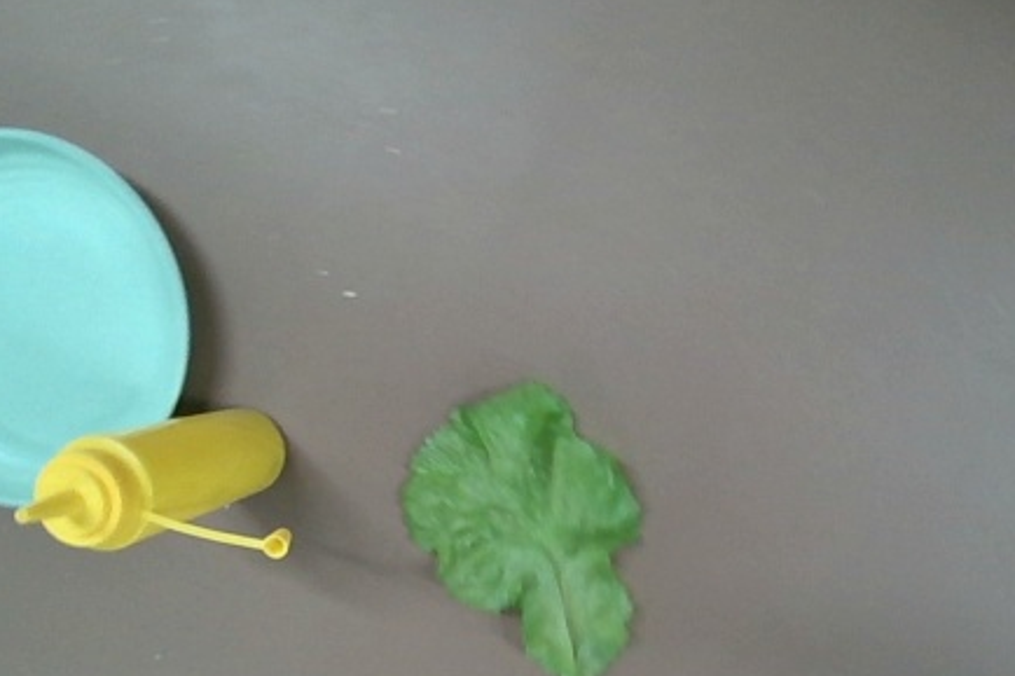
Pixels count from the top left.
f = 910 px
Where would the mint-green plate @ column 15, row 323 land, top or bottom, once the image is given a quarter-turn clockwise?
top
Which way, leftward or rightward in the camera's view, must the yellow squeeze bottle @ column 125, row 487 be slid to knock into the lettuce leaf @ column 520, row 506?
rightward
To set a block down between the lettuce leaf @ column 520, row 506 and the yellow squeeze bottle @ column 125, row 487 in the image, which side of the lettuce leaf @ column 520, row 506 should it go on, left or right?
left
